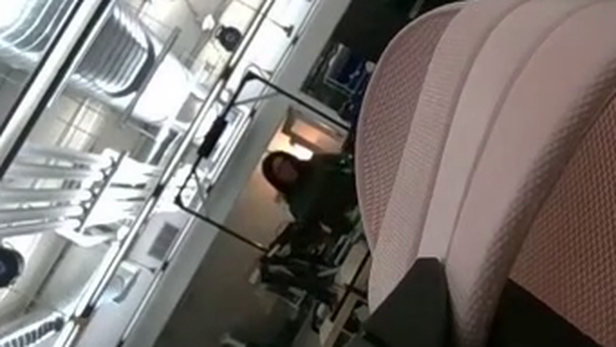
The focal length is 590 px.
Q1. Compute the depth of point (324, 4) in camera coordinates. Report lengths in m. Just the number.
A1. 5.19

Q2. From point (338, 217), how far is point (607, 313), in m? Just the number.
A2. 3.11

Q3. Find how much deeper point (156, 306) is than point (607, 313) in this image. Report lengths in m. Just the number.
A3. 5.50

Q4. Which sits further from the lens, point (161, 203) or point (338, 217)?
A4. point (161, 203)

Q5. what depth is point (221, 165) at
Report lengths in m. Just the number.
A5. 4.96

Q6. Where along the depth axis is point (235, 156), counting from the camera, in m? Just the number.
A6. 4.95

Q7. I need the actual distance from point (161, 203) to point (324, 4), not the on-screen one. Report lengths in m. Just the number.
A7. 2.31

